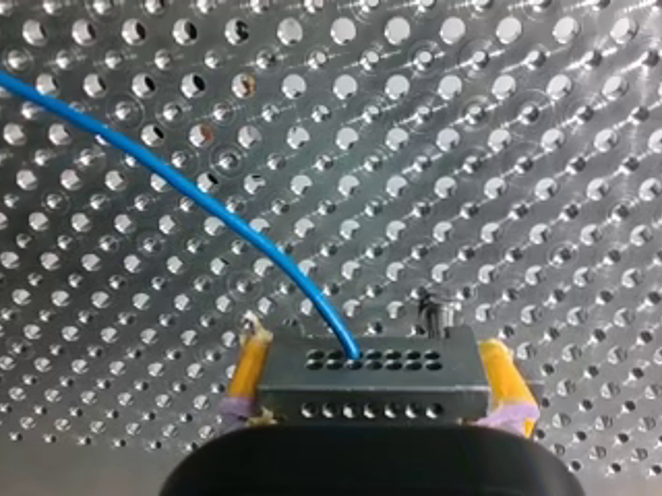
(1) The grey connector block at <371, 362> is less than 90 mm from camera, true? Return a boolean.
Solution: false
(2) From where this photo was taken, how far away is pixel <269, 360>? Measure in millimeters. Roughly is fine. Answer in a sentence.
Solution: Relative to the camera, pixel <269, 360> sits at a depth of 120 mm.
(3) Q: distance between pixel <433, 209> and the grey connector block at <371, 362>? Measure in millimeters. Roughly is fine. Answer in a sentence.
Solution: The vector from pixel <433, 209> to the grey connector block at <371, 362> has a length of 149 mm.
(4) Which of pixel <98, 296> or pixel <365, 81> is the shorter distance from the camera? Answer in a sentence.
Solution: Out of pixel <98, 296> and pixel <365, 81>, closest to the camera is pixel <365, 81>.
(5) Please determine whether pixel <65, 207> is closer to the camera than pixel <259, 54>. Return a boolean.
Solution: false
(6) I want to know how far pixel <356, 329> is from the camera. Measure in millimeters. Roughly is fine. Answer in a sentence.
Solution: The camera is separated from pixel <356, 329> by 289 mm.
